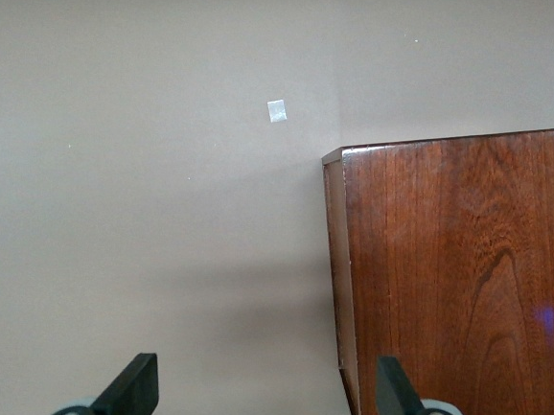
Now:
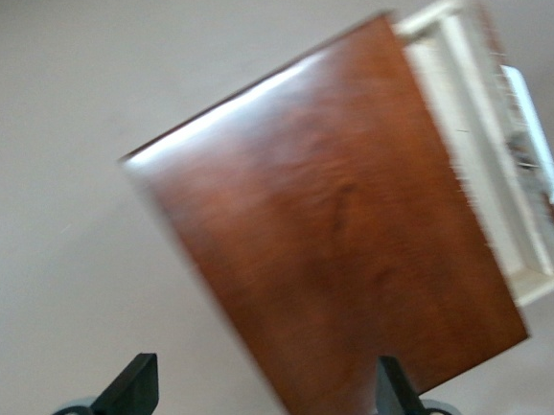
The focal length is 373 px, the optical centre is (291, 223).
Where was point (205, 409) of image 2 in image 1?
[227, 397]
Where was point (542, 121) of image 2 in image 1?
out of view
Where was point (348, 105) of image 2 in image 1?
[535, 185]
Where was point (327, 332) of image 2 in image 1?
[432, 366]
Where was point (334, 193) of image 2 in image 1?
[493, 250]
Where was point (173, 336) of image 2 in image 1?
[232, 316]
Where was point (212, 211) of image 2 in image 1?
[389, 223]
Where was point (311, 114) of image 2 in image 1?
[504, 179]
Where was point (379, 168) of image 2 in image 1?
[537, 245]
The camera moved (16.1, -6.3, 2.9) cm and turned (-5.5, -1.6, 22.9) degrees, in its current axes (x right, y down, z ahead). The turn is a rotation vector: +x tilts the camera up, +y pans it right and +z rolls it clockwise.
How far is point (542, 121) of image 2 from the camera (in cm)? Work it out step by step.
Match in image 1: out of view, so can't triangulate
Estimated depth ≈ 53.5 cm
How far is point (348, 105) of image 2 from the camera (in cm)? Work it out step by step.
Match in image 1: (535, 185)
Lens distortion: small
Without the rotation = (535, 185) rotated by (5.5, 1.6, -22.9) degrees = (514, 49)
Shift in x = 514 - 348 = 166 px
Pixels from centre = 514 - 291 = 223 px
Depth = (focal length × move right - pixels from centre × move ahead) / shift = (373 × 16.1 - 223 × 2.9) / 166 = (6005.3 - 646.7) / 166 = 5358.6 / 166 = 32.3 cm
